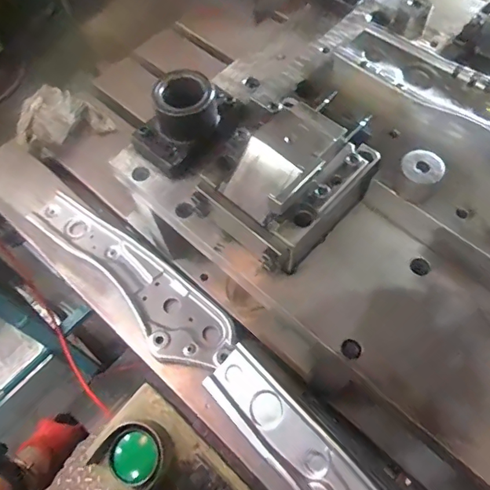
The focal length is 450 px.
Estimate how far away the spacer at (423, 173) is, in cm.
46.0
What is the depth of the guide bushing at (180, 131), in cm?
53.8
